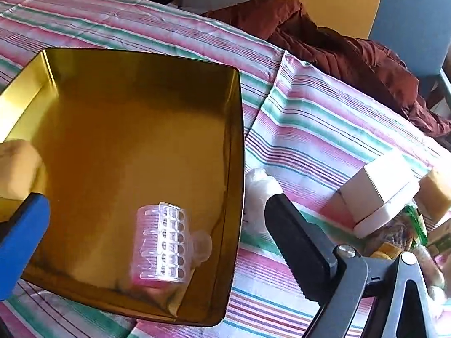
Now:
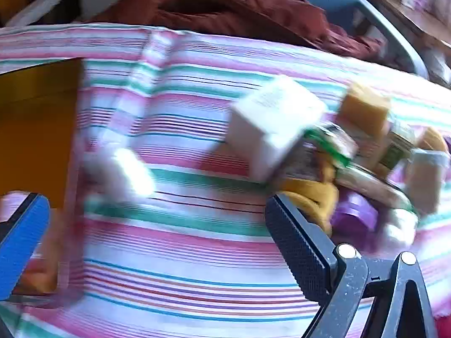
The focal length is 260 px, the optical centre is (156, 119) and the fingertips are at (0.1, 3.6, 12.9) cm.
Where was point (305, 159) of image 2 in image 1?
[400, 230]
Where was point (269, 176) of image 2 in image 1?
[369, 235]
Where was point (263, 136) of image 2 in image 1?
[382, 203]
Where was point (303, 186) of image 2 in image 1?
[394, 251]
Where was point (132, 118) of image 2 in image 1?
[265, 144]
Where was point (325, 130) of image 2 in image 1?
[418, 210]
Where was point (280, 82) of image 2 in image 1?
[393, 154]
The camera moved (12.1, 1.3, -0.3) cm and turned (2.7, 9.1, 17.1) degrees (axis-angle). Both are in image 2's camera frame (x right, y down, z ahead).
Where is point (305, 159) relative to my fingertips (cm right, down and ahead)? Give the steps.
Same point in image 1: (400, 230)
Lens distortion: too large to triangulate
Estimated depth ≈ 19.6 cm
Right of the camera ≈ 12.8 cm
Down from the camera ≈ 3.5 cm
Offset = (right, down, depth) − fingertips = (12.8, 3.5, 19.6) − (0.1, 3.6, 12.9) = (12.7, -0.1, 6.7) cm
Between the fingers? no
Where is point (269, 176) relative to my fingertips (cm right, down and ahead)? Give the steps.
Same point in image 1: (369, 235)
Lens distortion: too large to triangulate
Estimated depth ≈ 22.3 cm
Right of the camera ≈ 10.5 cm
Down from the camera ≈ 5.3 cm
Offset = (right, down, depth) − fingertips = (10.5, 5.3, 22.3) − (0.1, 3.6, 12.9) = (10.4, 1.7, 9.4) cm
Between the fingers? no
